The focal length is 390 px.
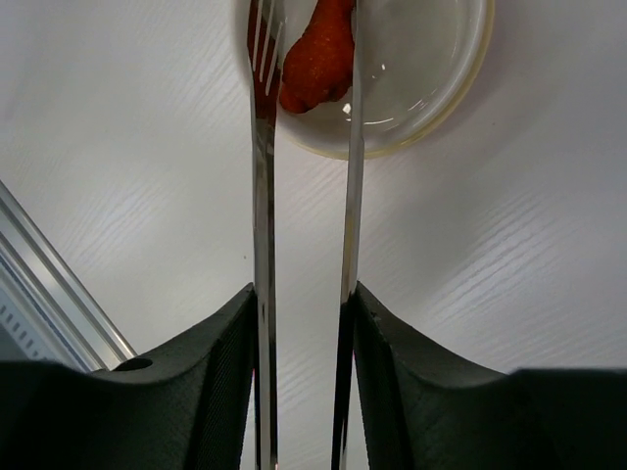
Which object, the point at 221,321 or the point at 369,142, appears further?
the point at 369,142

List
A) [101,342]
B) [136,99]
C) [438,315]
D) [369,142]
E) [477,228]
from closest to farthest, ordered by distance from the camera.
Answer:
[369,142] → [477,228] → [438,315] → [136,99] → [101,342]

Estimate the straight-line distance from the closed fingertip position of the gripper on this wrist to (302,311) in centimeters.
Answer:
12.1

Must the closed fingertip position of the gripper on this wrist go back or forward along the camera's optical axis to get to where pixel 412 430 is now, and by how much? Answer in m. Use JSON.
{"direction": "back", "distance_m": 0.087}

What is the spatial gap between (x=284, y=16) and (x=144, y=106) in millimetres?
129

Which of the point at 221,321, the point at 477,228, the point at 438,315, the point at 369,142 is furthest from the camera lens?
the point at 438,315

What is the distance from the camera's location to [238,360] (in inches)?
3.89

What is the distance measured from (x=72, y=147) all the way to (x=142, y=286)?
0.123 m

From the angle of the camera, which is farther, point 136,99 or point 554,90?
point 136,99

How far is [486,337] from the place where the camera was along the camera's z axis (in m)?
0.226

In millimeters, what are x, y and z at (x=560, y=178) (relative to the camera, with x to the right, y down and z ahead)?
(125, -30, 191)

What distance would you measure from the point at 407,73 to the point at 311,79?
50 millimetres

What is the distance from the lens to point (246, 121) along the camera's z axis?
0.797 feet

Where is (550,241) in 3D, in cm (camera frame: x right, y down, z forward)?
(12.5, 0.2, 20.0)

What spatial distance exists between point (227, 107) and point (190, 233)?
9.5 cm

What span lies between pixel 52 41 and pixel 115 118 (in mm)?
75

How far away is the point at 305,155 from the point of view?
23.5 cm

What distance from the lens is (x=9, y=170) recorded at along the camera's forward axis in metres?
0.334

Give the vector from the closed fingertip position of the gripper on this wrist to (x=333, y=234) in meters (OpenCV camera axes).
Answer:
(0.016, -0.023, 0.093)

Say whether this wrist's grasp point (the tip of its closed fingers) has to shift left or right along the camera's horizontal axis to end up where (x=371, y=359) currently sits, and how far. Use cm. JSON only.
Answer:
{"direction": "right", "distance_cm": 1.9}

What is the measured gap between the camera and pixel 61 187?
318 millimetres

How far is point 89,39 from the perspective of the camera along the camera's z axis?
0.268m

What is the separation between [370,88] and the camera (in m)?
0.198

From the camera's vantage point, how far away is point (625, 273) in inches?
7.55

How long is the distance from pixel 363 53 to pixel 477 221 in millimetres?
108

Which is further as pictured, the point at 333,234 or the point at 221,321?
the point at 333,234

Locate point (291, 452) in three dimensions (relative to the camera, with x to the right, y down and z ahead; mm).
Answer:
(-18, 172, 305)
